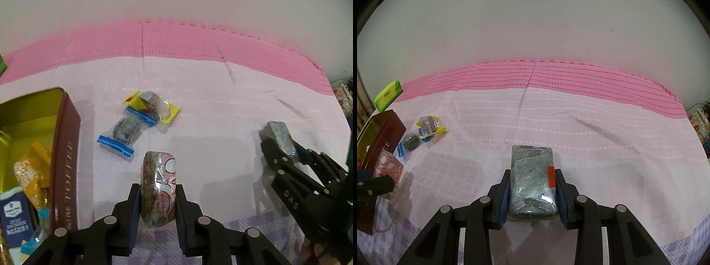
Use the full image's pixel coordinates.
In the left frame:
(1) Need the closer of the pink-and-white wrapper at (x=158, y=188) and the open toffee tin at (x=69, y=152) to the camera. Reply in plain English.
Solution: In the comparison between the pink-and-white wrapper at (x=158, y=188) and the open toffee tin at (x=69, y=152), the closer to the camera is the pink-and-white wrapper.
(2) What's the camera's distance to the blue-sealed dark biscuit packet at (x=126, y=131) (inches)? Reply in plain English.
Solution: In this image, the depth of the blue-sealed dark biscuit packet at (x=126, y=131) is roughly 6.4 inches.
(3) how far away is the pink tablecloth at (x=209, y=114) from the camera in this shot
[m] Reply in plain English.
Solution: Measured from the camera, the pink tablecloth at (x=209, y=114) is 0.198 meters away.
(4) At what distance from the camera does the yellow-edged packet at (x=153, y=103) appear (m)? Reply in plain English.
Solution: The z-distance from the camera to the yellow-edged packet at (x=153, y=103) is 0.173 meters.
